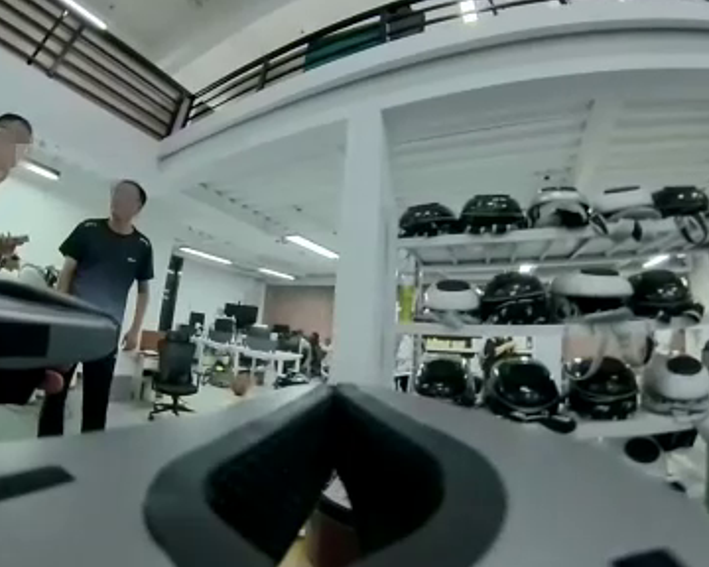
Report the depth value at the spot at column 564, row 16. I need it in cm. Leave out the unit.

101.1

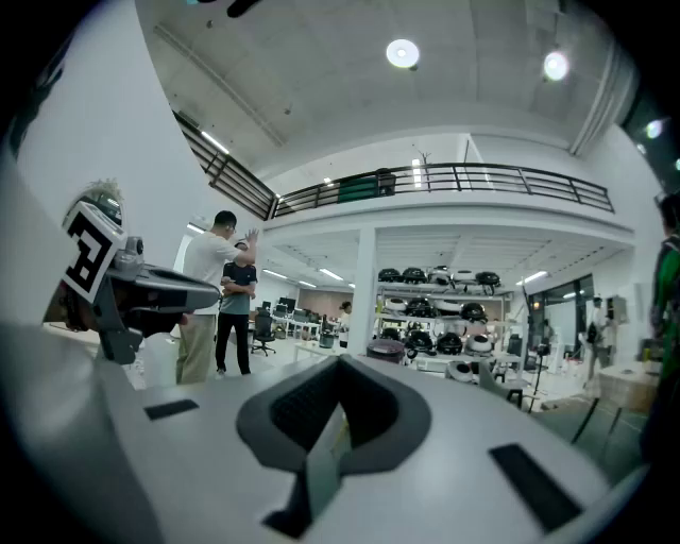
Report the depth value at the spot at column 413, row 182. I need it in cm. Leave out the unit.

236.1

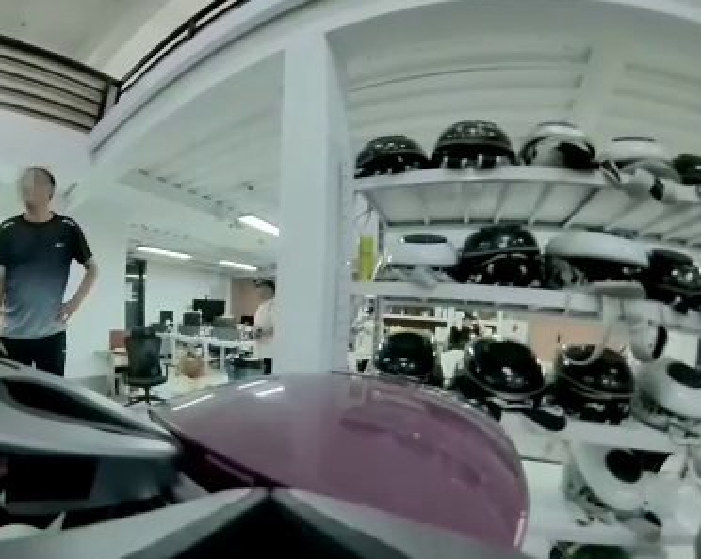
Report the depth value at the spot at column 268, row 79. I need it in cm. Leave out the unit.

148.0

